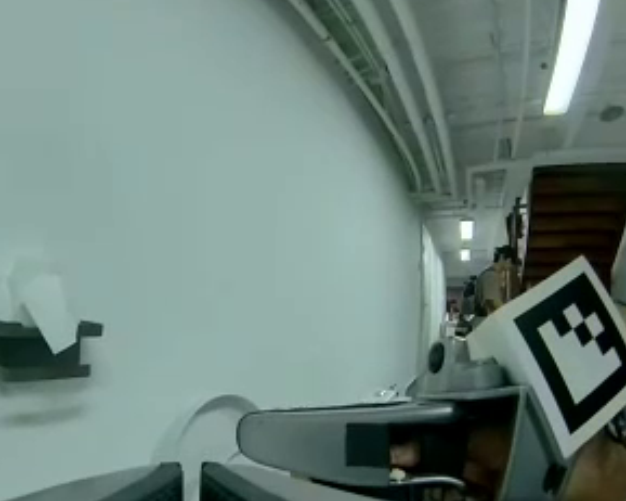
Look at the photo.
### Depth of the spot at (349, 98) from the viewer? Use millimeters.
2190 mm or so.

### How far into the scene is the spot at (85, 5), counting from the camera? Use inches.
20.8 in or so.

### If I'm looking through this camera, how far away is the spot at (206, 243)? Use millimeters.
It's about 812 mm away.

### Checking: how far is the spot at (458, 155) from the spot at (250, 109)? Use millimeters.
I'd say 3114 mm.

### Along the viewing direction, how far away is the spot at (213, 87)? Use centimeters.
Maybe 90.7 cm.

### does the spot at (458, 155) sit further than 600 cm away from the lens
No

